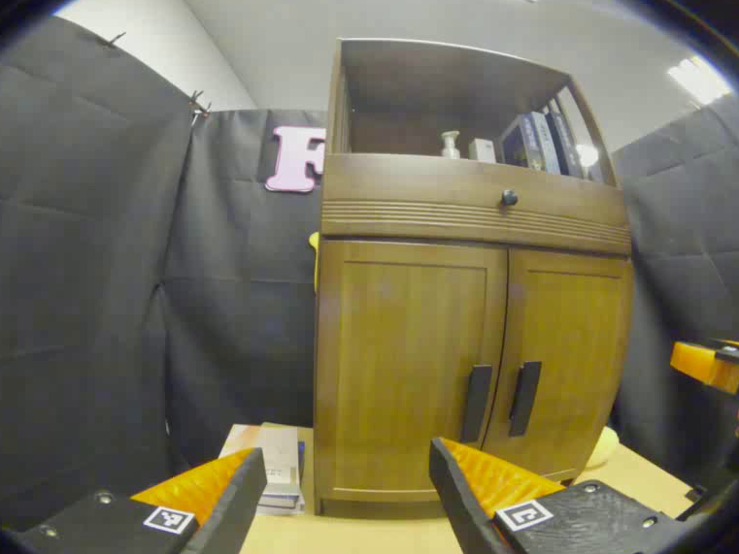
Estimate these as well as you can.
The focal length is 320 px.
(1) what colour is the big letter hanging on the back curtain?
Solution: Pale pink
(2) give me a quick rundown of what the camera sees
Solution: A wooden cabinet with two closed doors, a drawer and an open top shelf stands on a pale surface, with dark curtains around it. The shelf holds some books and a small pump bottle, and more books are stacked to the cabinet's left. The gripper's orange-padded fingers show at the bottom of the view.
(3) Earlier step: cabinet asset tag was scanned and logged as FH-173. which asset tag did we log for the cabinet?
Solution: The cabinet's asset tag was logged as FH-173.
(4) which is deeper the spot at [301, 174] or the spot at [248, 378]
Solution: spot at [301, 174]
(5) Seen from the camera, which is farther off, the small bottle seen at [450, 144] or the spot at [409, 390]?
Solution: small bottle seen at [450, 144]
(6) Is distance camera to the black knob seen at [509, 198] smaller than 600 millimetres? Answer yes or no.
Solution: Yes
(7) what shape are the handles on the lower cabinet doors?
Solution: They are long, upright rectangular bars.
